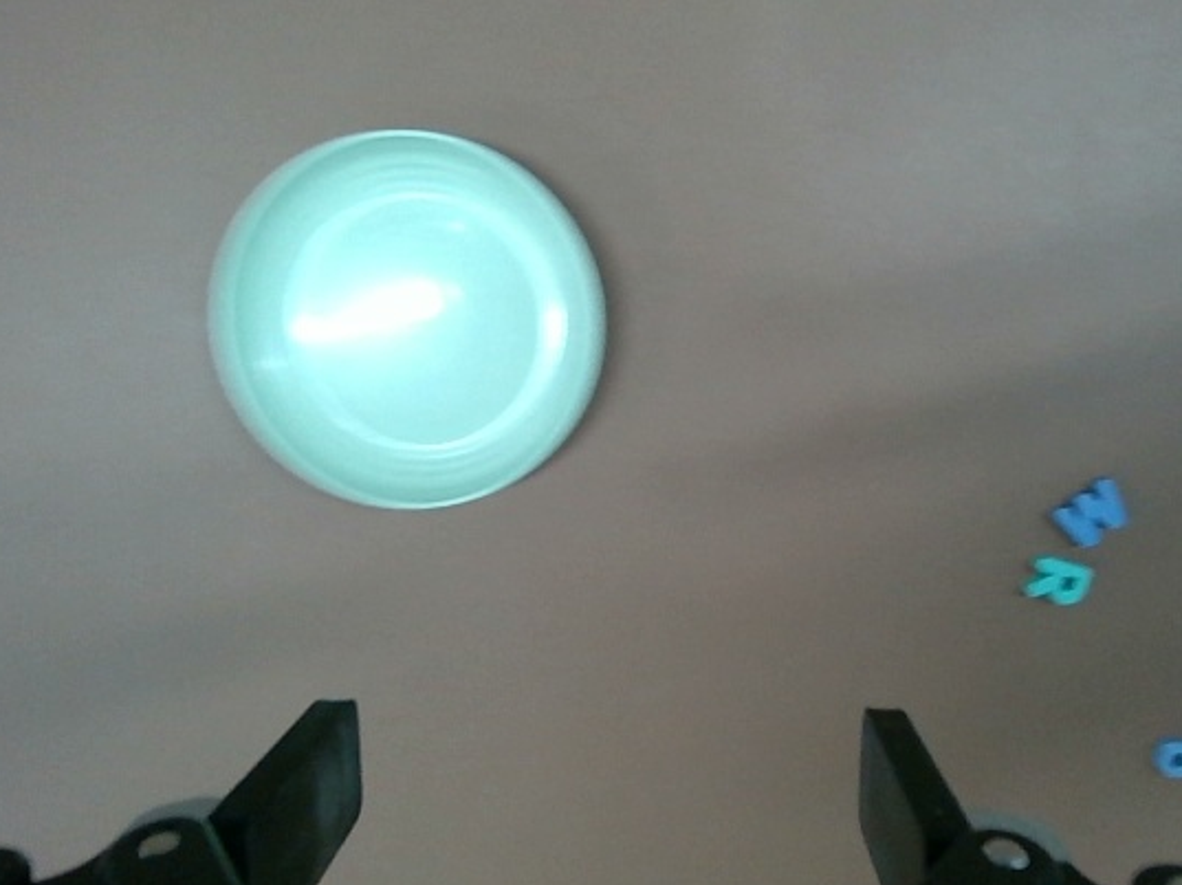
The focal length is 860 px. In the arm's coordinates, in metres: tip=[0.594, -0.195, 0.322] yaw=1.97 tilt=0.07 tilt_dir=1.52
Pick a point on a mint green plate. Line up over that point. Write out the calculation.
Mint green plate: pixel (406, 298)
Going straight down, the gripper lands at: (610, 467)
Offset right in the picture ≈ -0.110 m
Offset up in the picture ≈ 0.099 m
Picture right, in the arm's axes = (cos(yaw), sin(yaw)) = (cos(1.97), sin(1.97)) = (-0.389, 0.921)
Picture up, in the arm's axes = (-sin(yaw), cos(yaw)) = (-0.921, -0.389)
Move = offset right × picture right + offset up × picture up = -0.110 × (-0.389, 0.921) + 0.099 × (-0.921, -0.389) = (-0.048, -0.140) m
Goal = tip + move = (0.594, -0.195) + (-0.048, -0.140) = (0.546, -0.335) m
Length of the move = √((-0.048)² + (-0.140)²) = 0.148 m
Lined up before moving (within 0.02 m)? 0.148 ≥ 0.02, so no
